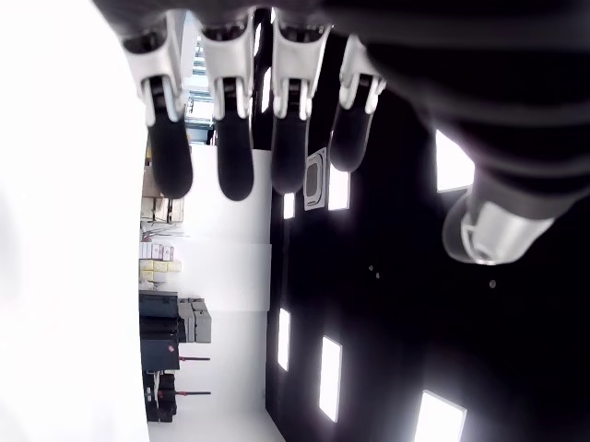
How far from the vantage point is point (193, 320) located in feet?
12.143

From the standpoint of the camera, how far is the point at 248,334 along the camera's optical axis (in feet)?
15.308

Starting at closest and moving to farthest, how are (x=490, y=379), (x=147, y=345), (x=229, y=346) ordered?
(x=490, y=379) → (x=147, y=345) → (x=229, y=346)

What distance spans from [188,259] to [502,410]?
3.641 m

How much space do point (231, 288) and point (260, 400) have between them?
5.163 feet

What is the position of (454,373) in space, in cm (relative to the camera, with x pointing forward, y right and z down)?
(241.2, 114.5, 104.0)

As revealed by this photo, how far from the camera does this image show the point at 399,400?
282.5 cm

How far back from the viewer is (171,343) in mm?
3283

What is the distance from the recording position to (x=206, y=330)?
3771 mm

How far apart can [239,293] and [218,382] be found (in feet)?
3.879

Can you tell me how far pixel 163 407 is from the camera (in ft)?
12.368

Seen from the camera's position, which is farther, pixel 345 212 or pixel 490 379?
pixel 345 212

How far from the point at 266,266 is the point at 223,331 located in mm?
975

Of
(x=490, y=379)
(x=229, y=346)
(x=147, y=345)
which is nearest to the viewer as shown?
(x=490, y=379)

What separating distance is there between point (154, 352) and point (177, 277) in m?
1.222

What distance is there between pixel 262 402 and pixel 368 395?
2.043 meters

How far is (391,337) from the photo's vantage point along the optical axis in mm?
3069

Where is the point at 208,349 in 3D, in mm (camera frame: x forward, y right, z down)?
(4431, -1031, 1476)

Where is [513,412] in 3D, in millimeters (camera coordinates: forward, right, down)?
(1842, 1379, 1154)

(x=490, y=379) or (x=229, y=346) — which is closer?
(x=490, y=379)

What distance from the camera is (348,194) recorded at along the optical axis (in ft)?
12.715

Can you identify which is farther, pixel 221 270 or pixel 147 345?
pixel 221 270

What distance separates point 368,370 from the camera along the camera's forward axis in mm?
3236
